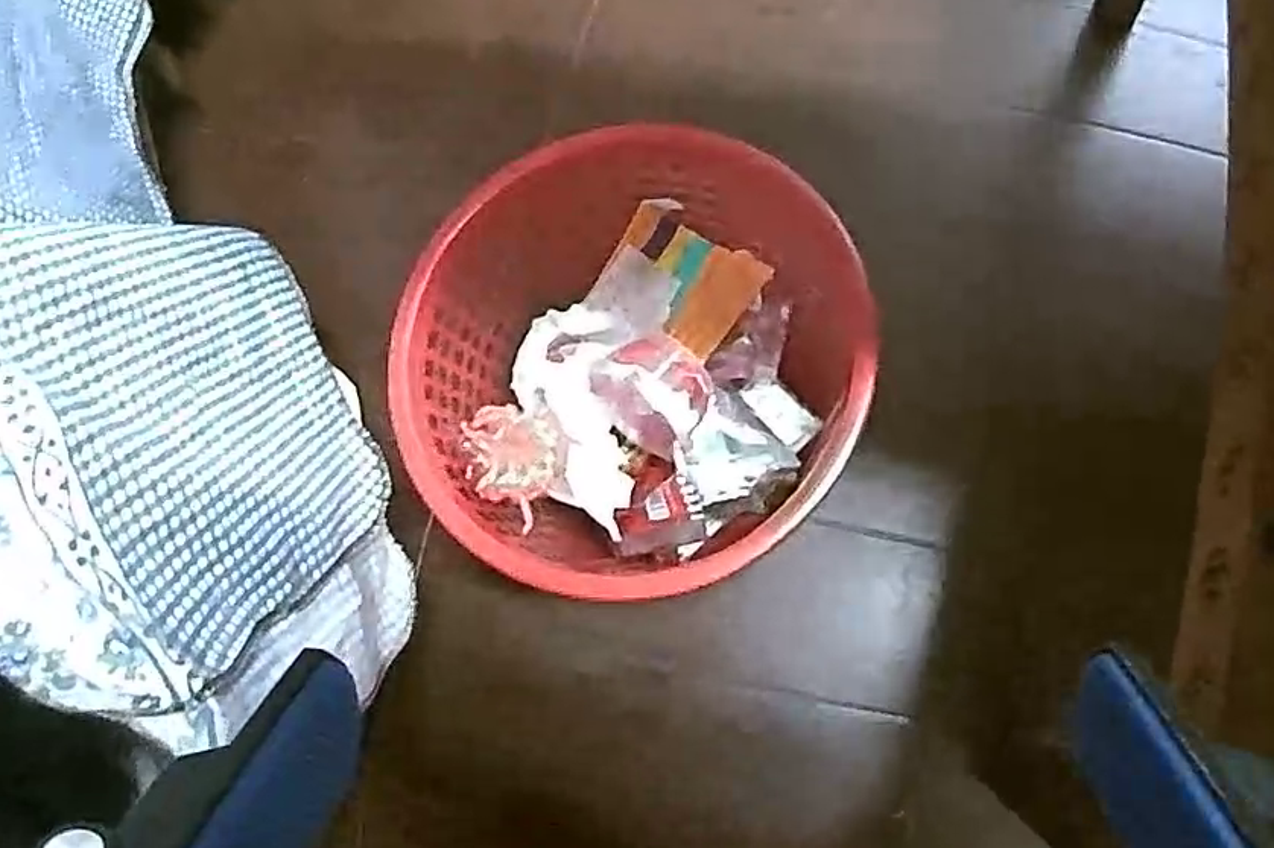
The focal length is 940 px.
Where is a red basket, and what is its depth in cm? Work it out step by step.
Position in the image: (535, 233)
Opposite edges: (389, 362), (876, 362)
Size in the image = 876 - 389 = 487 px
Actual size ~ 21.0 cm
Depth = focal length * actual size / size in the image = 940 * 21.0 / 487 = 40.5 cm
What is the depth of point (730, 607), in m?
0.541
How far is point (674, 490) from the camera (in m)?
0.426
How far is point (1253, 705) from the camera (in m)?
0.205
